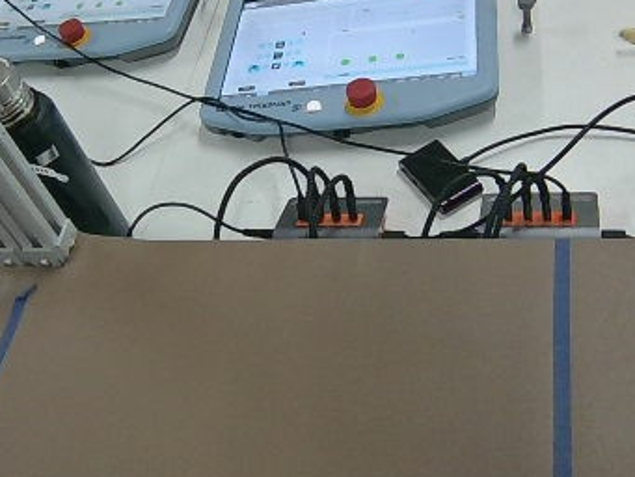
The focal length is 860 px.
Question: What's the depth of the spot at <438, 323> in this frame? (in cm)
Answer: Approx. 57.4 centimetres.

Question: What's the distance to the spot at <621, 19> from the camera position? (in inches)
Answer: Approx. 33.5 inches.

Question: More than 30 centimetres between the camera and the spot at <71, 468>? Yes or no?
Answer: Yes.

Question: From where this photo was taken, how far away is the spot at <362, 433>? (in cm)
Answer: Approx. 54.1 centimetres.

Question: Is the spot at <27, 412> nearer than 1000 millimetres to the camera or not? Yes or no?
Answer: Yes.

